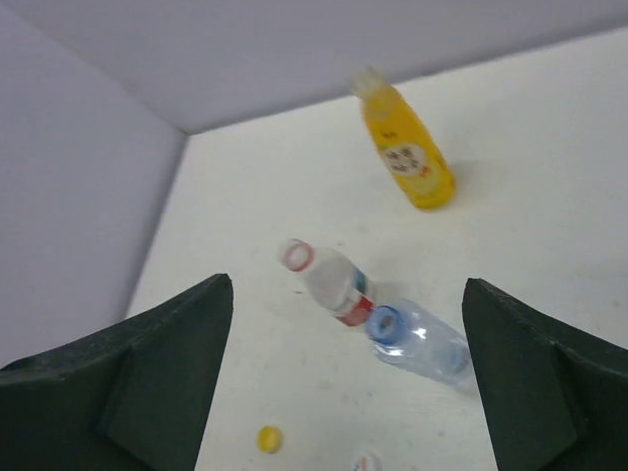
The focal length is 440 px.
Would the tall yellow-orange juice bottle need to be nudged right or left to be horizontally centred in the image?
left
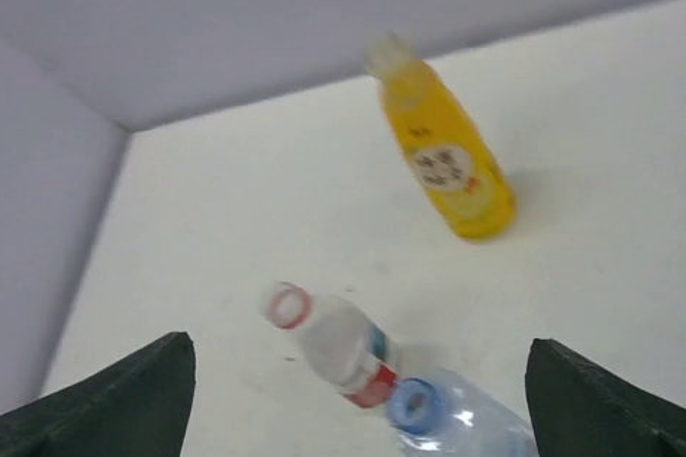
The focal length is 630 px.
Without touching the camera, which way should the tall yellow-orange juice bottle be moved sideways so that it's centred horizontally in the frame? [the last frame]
left
